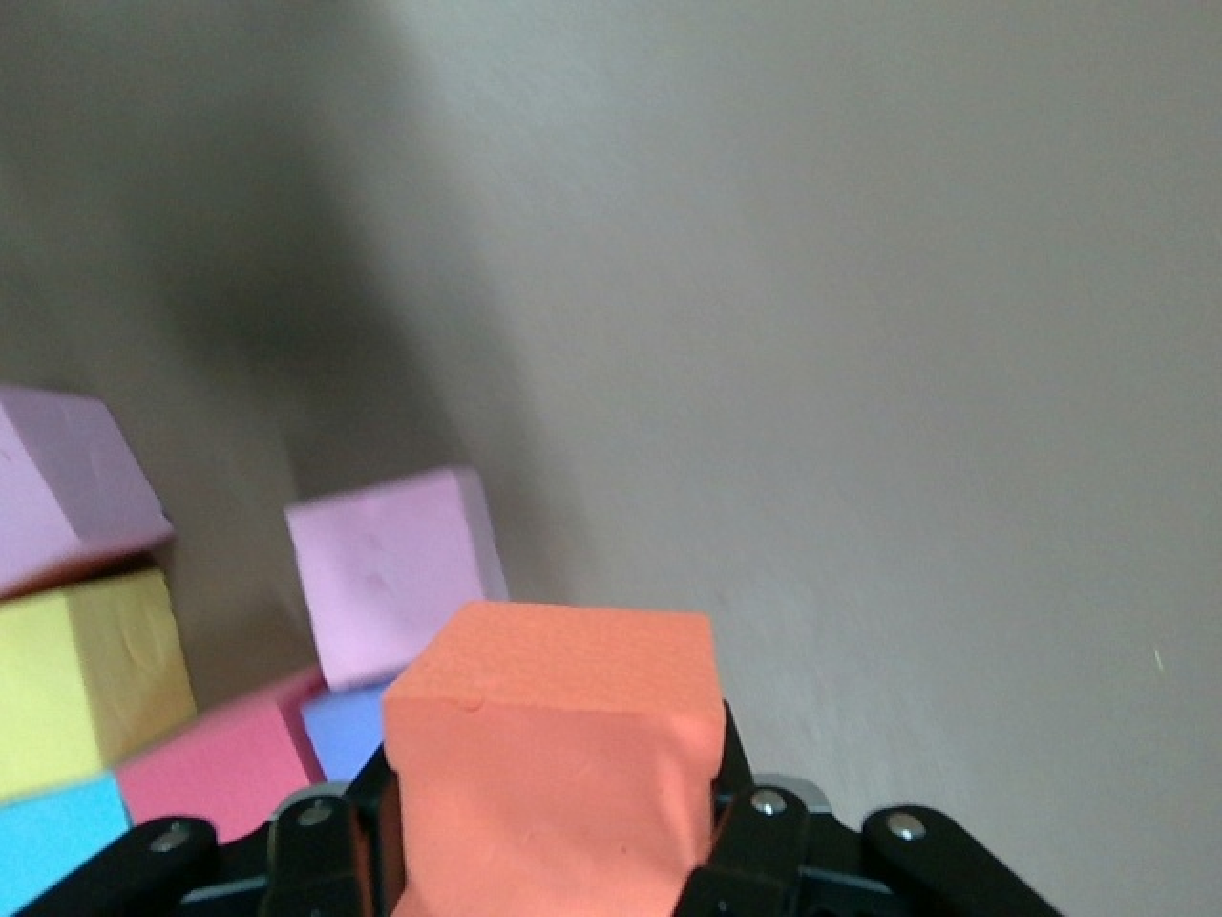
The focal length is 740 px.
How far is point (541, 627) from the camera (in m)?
0.17
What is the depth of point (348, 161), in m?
0.31
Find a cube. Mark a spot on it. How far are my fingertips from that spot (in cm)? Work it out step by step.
Where the fingertips would meet: at (566, 730), depth ≈ 16.4 cm
Cube: at (96, 686), depth ≈ 25.6 cm
Ahead = object depth - fingertip depth = 25.6 - 16.4 = 9.2 cm
Right of the fingertips ≈ -17.1 cm
Down from the fingertips ≈ 1.9 cm
Straight-line distance = √(ahead² + right² + down²) = √(9.2² + (-17.1)² + 1.9²) = 19.5 cm
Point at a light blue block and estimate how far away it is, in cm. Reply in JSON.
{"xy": [52, 831], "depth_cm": 25.0}
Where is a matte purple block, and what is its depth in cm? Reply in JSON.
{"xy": [79, 501], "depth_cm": 26.3}
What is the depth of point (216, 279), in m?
0.31
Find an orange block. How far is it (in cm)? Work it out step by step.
Location: (554, 734)
Edge pixels: (390, 759), (718, 759)
Apparent span = 718 - 390 = 328 px
Real span ≈ 5.7 cm
Depth = focal length × real span / apparent span = 740 × 5.7 / 328 = 12.9 cm
